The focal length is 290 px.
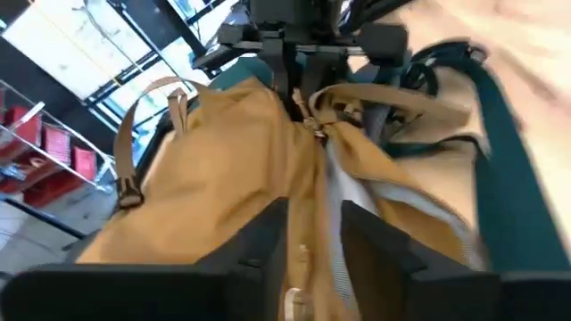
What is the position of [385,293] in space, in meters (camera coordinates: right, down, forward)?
(0.023, 0.030, 0.067)

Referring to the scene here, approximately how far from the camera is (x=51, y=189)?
3.174m

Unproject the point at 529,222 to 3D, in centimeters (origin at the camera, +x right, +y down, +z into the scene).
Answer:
(17.6, 4.3, 20.8)

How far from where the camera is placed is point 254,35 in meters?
0.293

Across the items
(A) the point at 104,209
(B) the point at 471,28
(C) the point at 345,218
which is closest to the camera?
(C) the point at 345,218

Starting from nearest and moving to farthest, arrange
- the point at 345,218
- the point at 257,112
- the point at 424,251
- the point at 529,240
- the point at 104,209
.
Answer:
the point at 424,251 < the point at 345,218 < the point at 529,240 < the point at 257,112 < the point at 104,209

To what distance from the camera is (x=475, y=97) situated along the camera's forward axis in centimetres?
30.8

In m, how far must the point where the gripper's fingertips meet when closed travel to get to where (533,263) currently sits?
0.181

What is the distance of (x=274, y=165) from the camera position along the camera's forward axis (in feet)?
0.858

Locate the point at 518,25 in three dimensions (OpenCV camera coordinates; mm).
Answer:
(282, -169, 350)

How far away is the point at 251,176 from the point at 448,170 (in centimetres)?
18.5

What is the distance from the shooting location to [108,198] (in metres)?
2.999

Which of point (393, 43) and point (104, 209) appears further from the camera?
point (104, 209)

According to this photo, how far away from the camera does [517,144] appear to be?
0.250 m

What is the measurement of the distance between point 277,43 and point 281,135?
90mm

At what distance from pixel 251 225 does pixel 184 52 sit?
3448 mm

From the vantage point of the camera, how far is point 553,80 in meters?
0.279

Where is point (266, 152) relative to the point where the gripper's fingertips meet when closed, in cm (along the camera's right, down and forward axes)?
(-3.0, -2.8, 15.2)

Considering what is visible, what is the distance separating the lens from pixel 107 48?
9.678 feet

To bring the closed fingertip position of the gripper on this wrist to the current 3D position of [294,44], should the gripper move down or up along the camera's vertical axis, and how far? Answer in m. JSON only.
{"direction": "up", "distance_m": 0.133}

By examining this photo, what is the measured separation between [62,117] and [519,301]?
4152 mm

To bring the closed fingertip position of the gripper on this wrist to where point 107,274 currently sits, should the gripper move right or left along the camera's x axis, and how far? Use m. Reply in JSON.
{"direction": "left", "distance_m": 0.032}

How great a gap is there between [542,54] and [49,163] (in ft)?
12.853

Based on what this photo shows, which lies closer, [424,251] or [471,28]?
[424,251]

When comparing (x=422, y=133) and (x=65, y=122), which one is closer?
(x=422, y=133)

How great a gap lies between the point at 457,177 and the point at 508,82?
134 millimetres

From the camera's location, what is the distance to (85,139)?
3.407 m
